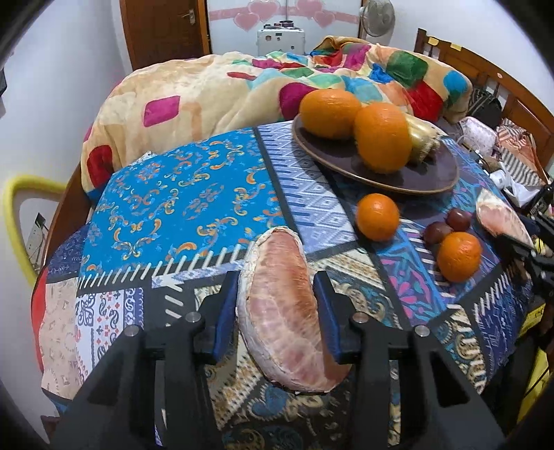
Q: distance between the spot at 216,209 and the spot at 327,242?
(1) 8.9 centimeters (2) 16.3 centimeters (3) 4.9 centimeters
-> (1) 8.9 centimeters
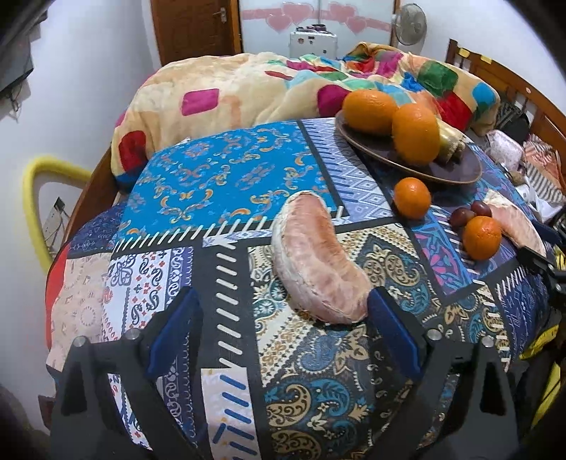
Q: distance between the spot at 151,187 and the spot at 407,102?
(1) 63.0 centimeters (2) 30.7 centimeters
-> (1) 63.0 centimeters
